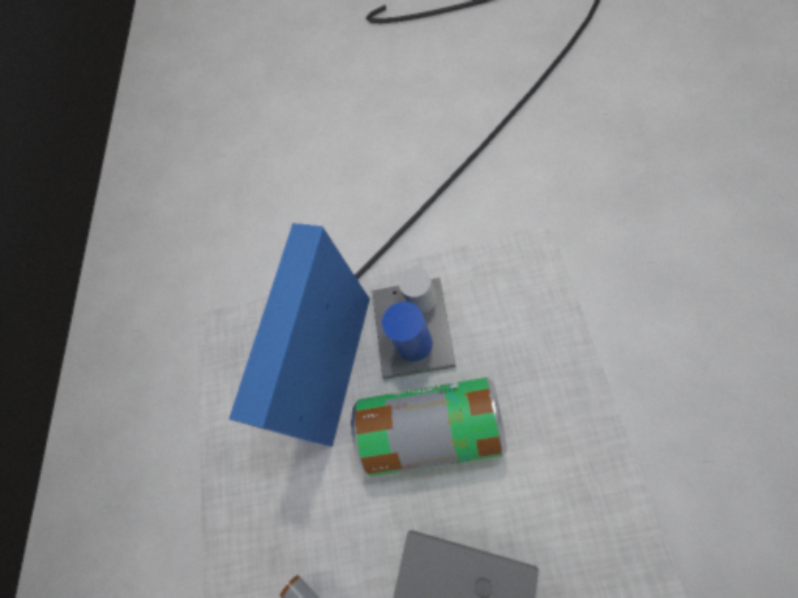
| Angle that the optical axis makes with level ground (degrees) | 66 degrees |
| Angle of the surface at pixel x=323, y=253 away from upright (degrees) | 2 degrees |
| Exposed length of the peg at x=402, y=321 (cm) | 7 cm |
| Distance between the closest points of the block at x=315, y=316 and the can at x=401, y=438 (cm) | 2 cm |
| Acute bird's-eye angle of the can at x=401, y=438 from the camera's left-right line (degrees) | 8 degrees |
